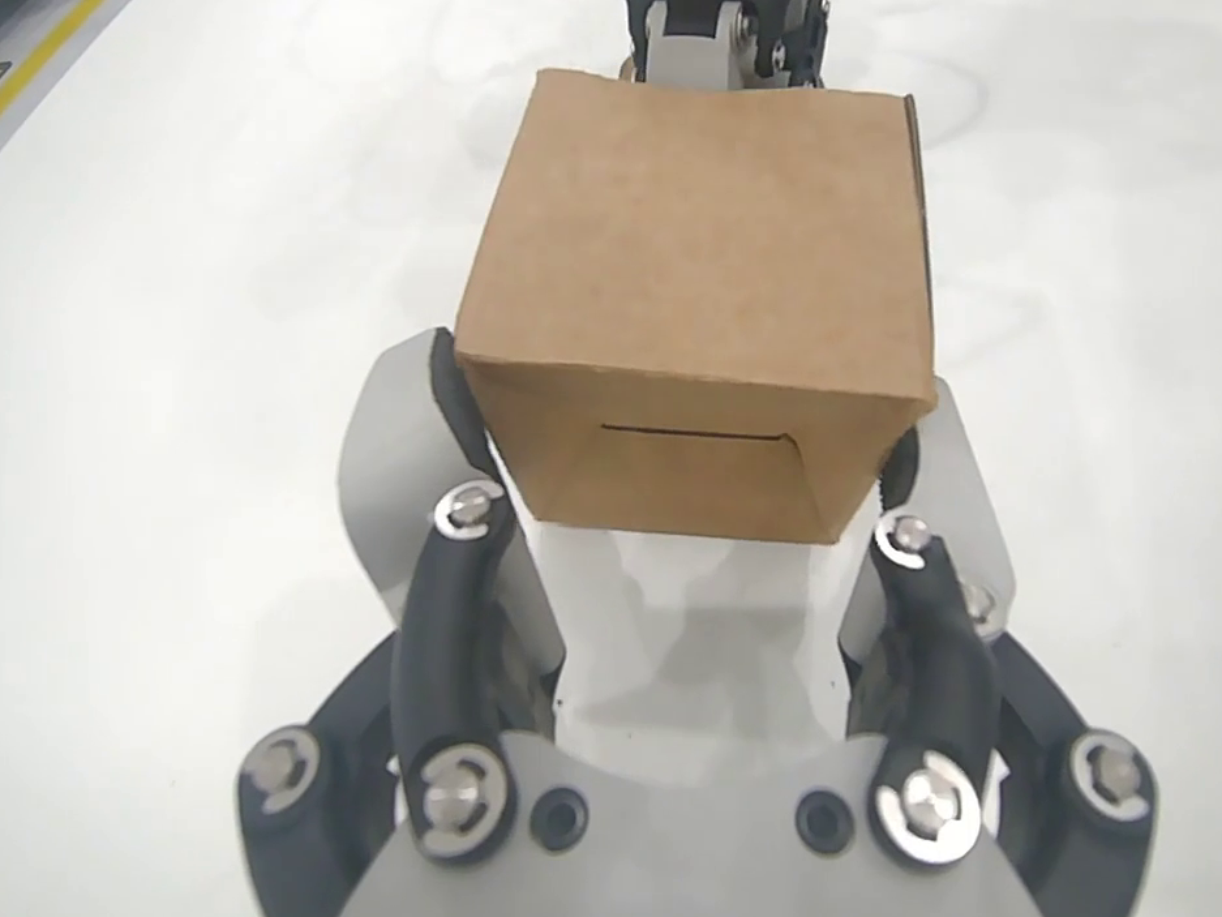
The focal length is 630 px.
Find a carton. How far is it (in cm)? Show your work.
Position in the image: (698, 269)
Edges: (467, 284), (932, 324)
Size in the image = sqrt((932 - 467)**2 + (324 - 284)**2) = 467 px
True size ~ 7.6 cm
Depth = focal length * true size / size in the image = 630 * 7.6 / 467 = 10.3 cm
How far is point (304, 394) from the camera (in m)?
0.19
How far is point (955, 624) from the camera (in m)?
0.08
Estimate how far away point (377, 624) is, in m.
0.16
